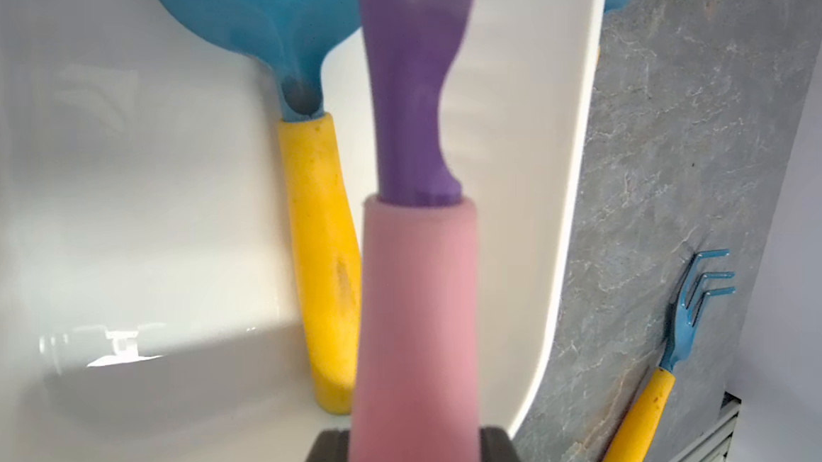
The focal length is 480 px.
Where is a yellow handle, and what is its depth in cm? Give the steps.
Position in the image: (325, 251)
Opposite edges: (308, 120), (346, 412)
Size in the image = sqrt((346 - 308)^2 + (412 - 120)^2) = 294 px
Real size ≈ 9.7 cm
Depth = focal length * real size / size in the image = 480 * 9.7 / 294 = 15.8 cm
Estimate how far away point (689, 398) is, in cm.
50.0
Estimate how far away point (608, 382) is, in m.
0.363
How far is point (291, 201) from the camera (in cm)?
15.1
